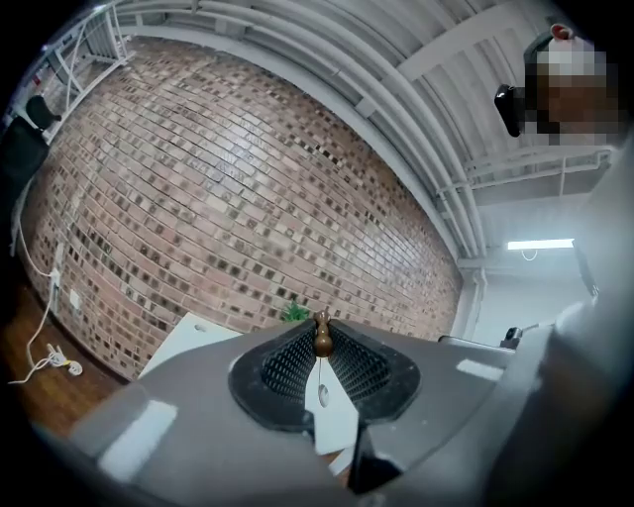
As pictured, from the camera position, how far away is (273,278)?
74.0 centimetres

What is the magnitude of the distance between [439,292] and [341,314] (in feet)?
5.563

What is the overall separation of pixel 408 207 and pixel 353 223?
2.540 feet

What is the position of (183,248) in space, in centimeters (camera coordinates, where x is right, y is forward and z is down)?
(-61.7, 54.5, -0.2)

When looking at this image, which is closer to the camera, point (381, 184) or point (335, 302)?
point (335, 302)

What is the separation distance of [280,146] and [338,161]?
39.8cm

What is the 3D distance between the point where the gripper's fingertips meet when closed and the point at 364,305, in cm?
102.8

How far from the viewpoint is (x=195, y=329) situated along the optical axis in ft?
1.543

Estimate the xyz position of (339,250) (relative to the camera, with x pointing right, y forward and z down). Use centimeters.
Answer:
(12.8, 92.5, 1.0)

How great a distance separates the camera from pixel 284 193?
0.771 metres

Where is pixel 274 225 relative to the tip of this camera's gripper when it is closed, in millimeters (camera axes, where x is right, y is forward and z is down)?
(-235, 637, -173)

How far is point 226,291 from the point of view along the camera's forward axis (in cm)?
63.2

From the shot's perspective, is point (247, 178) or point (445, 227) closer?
point (247, 178)

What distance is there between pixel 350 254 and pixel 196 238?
866 mm

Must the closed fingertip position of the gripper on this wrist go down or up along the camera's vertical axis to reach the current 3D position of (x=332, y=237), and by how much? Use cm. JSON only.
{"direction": "up", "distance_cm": 12.3}

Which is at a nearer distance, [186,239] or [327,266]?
[186,239]

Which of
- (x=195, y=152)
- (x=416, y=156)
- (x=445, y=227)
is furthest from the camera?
(x=445, y=227)

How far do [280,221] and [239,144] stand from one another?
0.492m

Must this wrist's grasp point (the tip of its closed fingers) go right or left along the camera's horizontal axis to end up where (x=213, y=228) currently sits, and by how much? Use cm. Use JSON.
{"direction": "left", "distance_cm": 50.1}

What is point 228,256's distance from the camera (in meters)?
0.642

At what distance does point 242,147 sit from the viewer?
658mm

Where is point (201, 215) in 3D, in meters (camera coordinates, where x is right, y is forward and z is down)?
(-0.547, 0.583, -0.155)

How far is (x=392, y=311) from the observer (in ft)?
3.852

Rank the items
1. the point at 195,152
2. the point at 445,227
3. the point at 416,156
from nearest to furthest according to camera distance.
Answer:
1. the point at 195,152
2. the point at 416,156
3. the point at 445,227

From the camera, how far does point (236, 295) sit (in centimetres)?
65.2

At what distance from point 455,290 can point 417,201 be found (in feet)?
6.643

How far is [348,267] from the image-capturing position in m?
0.955
